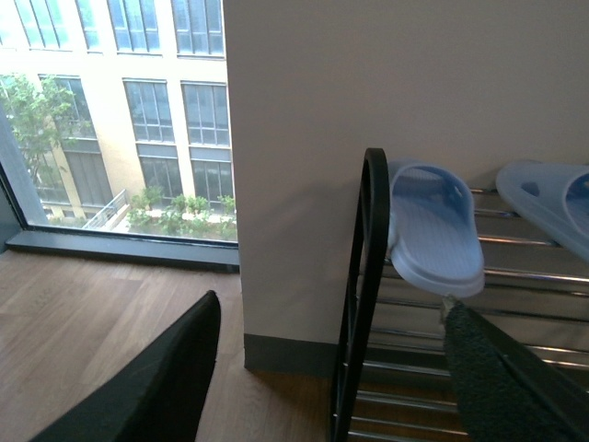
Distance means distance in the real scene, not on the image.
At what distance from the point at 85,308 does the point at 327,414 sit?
0.669 m

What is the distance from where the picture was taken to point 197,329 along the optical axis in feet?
0.270

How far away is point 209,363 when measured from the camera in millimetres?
90

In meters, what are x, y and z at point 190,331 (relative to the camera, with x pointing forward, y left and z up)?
(0.080, 0.022, -0.023)

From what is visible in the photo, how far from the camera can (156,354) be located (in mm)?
73

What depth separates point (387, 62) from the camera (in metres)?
0.415

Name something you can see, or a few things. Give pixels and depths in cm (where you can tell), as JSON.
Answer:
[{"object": "slide", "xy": [433, 231], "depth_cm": 36.1}, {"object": "floor-level window", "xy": [111, 121]}]

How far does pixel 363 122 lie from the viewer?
45.5 centimetres

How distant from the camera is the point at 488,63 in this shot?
1.343 feet

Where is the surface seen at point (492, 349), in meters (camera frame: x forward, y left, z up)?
(0.075, -0.041, -0.026)

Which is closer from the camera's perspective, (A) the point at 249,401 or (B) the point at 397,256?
(B) the point at 397,256

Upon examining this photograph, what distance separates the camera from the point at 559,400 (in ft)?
0.205

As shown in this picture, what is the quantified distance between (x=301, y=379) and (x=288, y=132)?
546mm

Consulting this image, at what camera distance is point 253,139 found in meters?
0.481

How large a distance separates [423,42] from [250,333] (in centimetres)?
55.0

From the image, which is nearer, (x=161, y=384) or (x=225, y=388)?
(x=161, y=384)

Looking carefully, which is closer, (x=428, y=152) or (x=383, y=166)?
(x=383, y=166)

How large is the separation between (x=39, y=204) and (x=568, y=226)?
1303 mm
